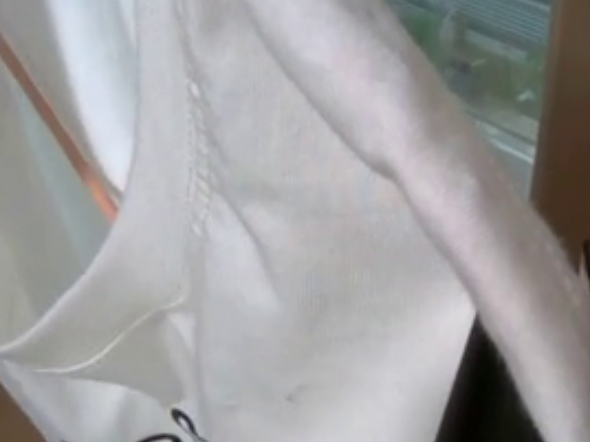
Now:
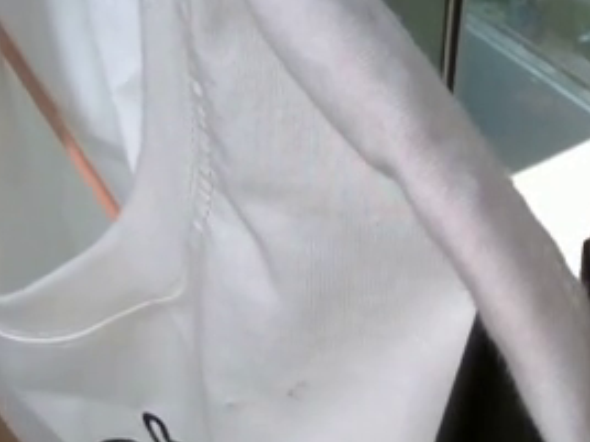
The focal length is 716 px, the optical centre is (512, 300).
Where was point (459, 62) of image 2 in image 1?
hidden
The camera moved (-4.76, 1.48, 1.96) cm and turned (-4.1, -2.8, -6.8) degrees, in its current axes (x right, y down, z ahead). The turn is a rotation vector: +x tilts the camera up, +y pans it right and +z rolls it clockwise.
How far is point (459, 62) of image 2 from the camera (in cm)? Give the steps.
Same point in image 1: hidden, so can't triangulate
Depth by eye ≈ 128.4 cm
